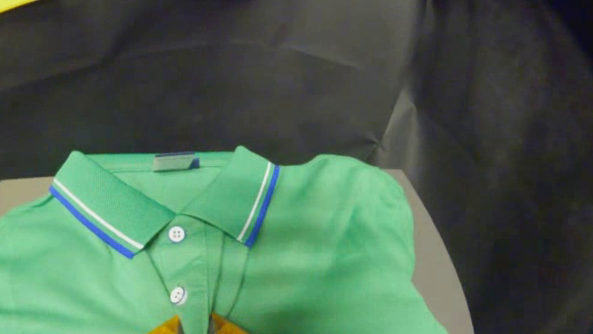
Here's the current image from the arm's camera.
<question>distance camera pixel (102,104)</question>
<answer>44.4 centimetres</answer>
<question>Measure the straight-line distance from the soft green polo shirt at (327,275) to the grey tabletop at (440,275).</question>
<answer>10.1 centimetres</answer>
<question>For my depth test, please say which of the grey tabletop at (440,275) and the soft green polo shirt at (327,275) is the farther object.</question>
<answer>The grey tabletop</answer>
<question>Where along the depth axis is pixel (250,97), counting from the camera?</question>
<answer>56.4 centimetres</answer>
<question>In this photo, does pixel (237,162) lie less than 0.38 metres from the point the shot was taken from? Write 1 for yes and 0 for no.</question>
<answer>1</answer>
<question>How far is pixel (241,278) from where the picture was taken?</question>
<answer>13.7 centimetres</answer>
